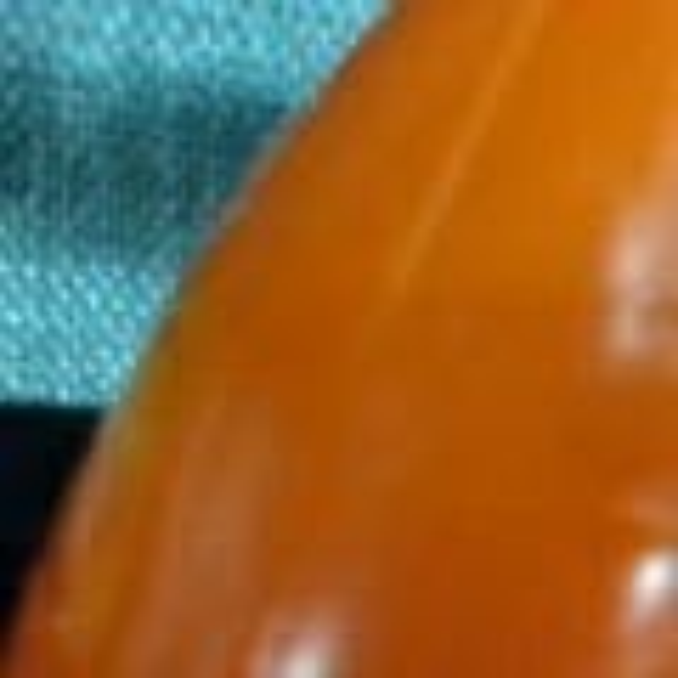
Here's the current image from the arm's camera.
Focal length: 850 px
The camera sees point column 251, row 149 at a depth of 88 mm.
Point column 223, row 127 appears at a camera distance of 88 mm.
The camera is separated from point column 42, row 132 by 89 mm.
